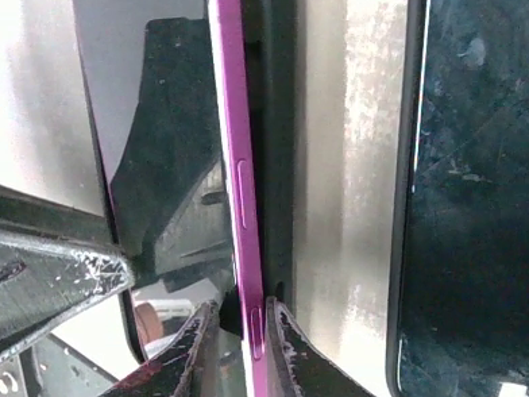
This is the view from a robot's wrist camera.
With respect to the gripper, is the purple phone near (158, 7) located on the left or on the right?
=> left
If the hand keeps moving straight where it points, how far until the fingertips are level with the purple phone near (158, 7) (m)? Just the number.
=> 0.045
